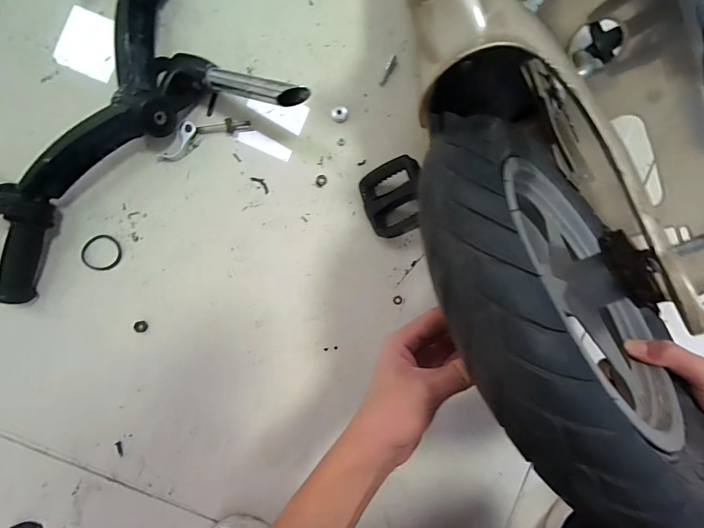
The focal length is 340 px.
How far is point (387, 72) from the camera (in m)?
0.401
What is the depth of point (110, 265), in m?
0.392
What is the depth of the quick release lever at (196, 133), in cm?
39.4
